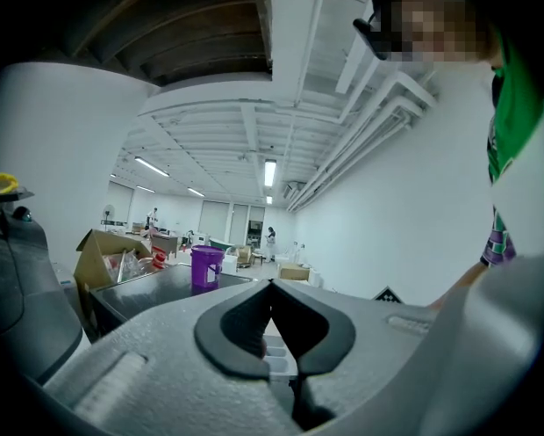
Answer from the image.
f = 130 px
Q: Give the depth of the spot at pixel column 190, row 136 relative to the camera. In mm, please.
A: 1975mm
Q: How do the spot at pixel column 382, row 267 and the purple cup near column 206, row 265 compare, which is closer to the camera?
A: the purple cup near column 206, row 265
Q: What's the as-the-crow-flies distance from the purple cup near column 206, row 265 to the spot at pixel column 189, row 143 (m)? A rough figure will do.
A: 2.73m
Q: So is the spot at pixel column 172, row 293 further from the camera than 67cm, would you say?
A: no
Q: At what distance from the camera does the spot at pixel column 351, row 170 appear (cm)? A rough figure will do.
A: 206cm
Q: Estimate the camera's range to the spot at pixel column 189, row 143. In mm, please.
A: 2188mm
